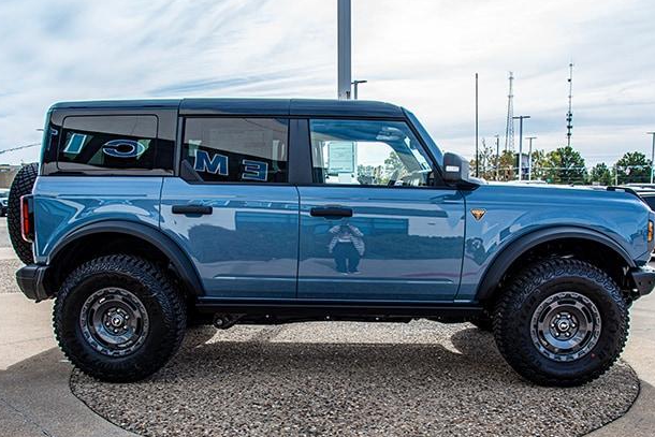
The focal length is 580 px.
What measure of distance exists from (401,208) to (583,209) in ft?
4.34

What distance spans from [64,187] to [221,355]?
1.87 meters

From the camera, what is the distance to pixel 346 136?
4359 millimetres

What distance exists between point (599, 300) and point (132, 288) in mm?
3347

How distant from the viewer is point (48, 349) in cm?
519

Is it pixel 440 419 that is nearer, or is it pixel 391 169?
pixel 440 419

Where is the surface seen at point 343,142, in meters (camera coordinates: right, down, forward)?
(0.12, -0.57, 4.36)

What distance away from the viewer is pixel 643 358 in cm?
494

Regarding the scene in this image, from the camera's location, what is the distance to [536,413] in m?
3.68

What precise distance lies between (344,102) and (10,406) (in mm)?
3090

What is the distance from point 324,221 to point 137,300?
1.47 m

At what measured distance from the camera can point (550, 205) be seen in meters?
4.20

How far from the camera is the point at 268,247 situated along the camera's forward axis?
4.21 m

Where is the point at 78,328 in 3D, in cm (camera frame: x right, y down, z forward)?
(-181, 80, 427)

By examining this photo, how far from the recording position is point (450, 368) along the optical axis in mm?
4631

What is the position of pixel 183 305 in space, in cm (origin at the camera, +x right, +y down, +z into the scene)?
(-108, 65, 437)

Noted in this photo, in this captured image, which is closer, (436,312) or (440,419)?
(440,419)

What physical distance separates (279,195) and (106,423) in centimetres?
184

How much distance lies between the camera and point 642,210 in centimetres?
427

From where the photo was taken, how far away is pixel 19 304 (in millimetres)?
7082
